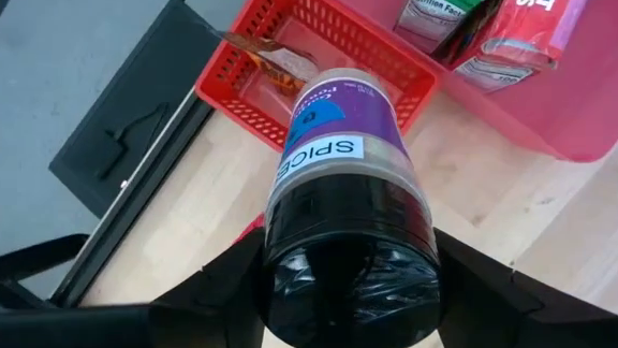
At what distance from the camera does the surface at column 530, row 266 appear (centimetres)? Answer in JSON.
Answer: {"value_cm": 30}
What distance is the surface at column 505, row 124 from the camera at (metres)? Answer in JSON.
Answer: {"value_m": 0.26}
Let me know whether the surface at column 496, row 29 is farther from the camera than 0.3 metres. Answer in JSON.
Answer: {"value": false}
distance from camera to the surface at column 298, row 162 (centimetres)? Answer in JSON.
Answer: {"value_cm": 9}
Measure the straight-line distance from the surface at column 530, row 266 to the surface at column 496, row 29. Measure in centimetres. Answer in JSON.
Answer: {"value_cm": 22}
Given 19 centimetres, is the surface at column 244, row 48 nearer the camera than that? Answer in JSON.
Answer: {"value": false}
